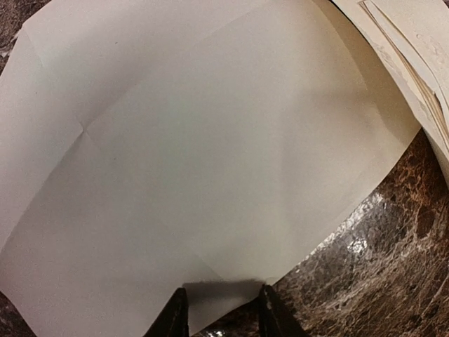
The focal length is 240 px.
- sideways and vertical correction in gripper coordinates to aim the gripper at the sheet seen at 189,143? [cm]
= 1.4 left; 5.7 up
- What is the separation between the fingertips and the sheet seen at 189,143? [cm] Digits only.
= 6.6
